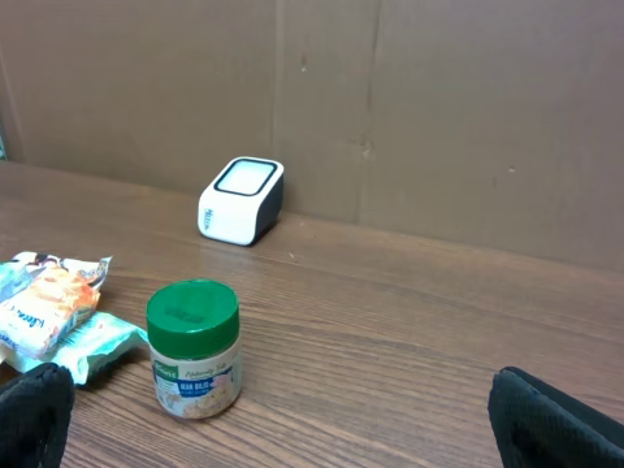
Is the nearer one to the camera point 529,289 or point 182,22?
point 529,289

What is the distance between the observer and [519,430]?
3.42 inches

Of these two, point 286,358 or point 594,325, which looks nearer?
point 286,358

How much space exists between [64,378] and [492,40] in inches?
21.87

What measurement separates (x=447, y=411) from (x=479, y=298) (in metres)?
0.184

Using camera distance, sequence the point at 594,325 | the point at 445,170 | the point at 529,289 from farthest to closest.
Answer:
the point at 445,170 > the point at 529,289 > the point at 594,325

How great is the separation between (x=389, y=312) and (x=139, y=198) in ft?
1.585

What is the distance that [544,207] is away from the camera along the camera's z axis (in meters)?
0.553

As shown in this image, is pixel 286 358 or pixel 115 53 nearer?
pixel 286 358

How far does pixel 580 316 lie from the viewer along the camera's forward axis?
1.508 ft

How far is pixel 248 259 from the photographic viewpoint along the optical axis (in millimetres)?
535

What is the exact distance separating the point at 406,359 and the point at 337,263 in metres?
0.180

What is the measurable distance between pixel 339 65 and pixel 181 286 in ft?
1.314

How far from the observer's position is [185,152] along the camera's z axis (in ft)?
2.394

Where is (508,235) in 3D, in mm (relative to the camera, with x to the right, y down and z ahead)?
(265, 2, 582)

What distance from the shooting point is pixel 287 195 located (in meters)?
0.684

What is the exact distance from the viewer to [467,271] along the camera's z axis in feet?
1.765

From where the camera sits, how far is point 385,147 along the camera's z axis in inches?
23.49

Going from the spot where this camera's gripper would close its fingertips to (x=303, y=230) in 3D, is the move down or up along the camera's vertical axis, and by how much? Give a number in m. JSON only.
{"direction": "up", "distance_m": 0.039}

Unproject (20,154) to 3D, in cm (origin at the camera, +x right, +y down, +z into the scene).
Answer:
(-65.7, -18.0, 90.8)

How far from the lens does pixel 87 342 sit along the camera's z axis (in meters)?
0.327

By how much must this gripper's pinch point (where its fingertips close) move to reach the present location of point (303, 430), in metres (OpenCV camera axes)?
(-0.001, 0.108, 0.210)

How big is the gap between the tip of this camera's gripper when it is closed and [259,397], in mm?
257

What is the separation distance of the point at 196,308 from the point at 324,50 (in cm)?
42.8

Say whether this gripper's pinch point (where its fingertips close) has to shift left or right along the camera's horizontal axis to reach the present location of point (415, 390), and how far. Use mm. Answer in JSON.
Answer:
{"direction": "right", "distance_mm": 89}

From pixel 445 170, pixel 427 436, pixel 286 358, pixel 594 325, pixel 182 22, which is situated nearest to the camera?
pixel 427 436

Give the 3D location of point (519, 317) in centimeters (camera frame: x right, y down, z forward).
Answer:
(21.6, 8.7, 45.0)
